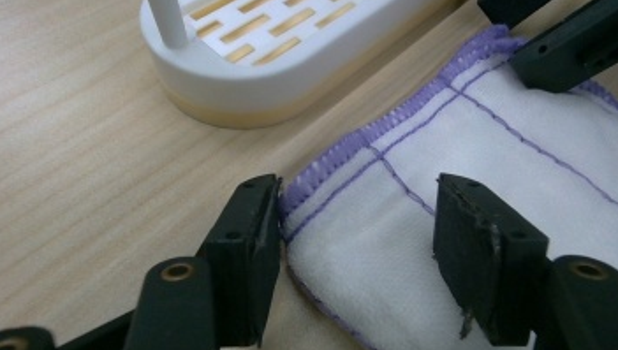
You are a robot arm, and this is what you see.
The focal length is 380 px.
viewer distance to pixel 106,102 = 14.0 cm
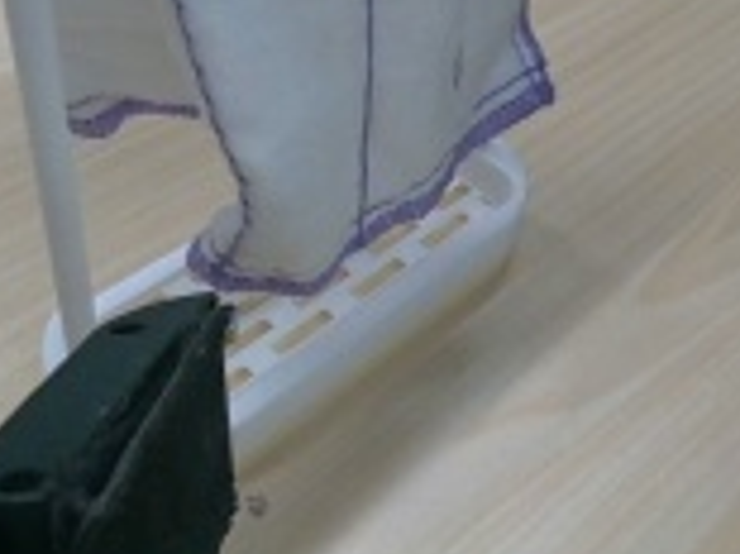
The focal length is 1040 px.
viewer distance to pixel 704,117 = 41.5 cm
